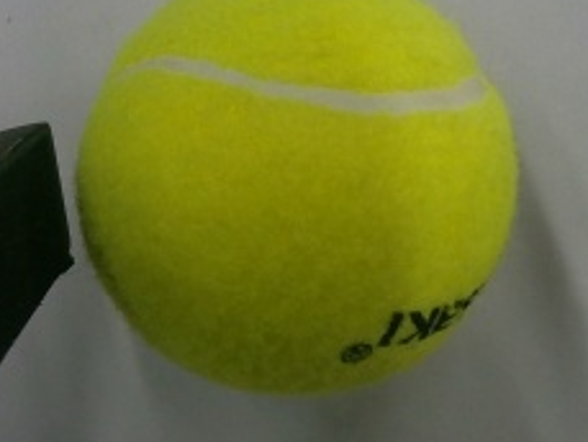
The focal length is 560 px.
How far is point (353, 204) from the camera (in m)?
0.06
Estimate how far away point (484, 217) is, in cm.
7.1
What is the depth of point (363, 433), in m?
0.12
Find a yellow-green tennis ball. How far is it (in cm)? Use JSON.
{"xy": [299, 163], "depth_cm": 6.4}
